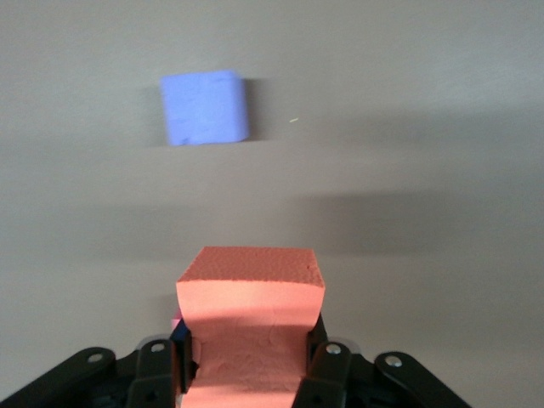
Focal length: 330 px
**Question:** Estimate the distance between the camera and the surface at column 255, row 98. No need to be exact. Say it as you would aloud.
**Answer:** Three hundred thirty-one millimetres.

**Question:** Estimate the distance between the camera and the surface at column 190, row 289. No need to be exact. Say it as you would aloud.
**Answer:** One hundred thirty millimetres.

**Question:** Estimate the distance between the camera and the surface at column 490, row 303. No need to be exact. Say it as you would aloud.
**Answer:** Three hundred seventy-nine millimetres.

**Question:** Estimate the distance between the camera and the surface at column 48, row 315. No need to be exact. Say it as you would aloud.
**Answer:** Four hundred nineteen millimetres.

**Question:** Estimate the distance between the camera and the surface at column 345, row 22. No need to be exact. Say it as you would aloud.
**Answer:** Three hundred eight millimetres.

